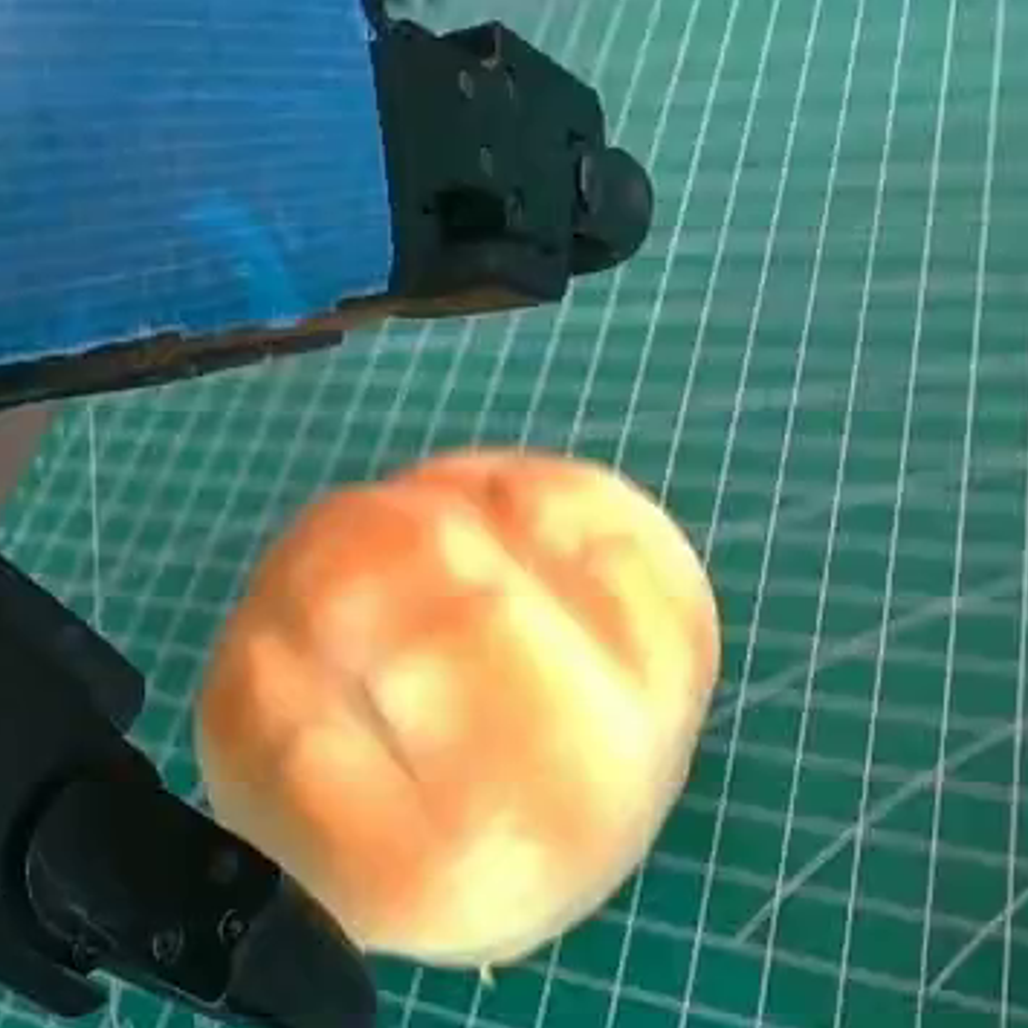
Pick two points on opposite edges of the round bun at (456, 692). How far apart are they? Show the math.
Real span ≈ 6.6 cm
Opposite edges: (249, 584), (672, 805)
Span in pixels = √((672 - 249)² + (805 - 584)²) = 477 px
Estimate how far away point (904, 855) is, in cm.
15.9
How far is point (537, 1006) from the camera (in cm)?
16.3
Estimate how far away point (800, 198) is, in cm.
23.7
